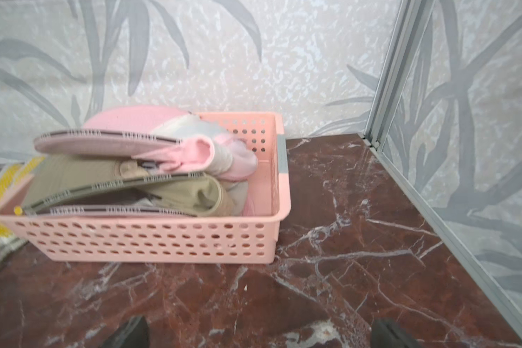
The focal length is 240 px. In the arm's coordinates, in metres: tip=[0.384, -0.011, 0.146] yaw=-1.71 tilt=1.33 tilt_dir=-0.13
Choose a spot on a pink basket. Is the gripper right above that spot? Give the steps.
Pink basket: pixel (224, 239)
Where the gripper would land: below the image
Gap right in the image ≈ -0.040 m
Gap up in the image ≈ 0.115 m
Image right, in the arm's axes = (cos(yaw), sin(yaw)) = (cos(-1.71), sin(-1.71)) = (-0.139, -0.990)
Image up, in the arm's axes = (-sin(yaw), cos(yaw)) = (0.990, -0.139)
Move = gap right · image right + gap up · image up = -0.040 · (-0.139, -0.990) + 0.115 · (0.990, -0.139) = (0.119, 0.024) m
Target = tip + move = (0.384, -0.011) + (0.119, 0.024) = (0.503, 0.013) m
Distance to move = √(0.119² + 0.024²) = 0.121 m
Lined up (within 0.02 m)? 0.121 ≥ 0.02, so no
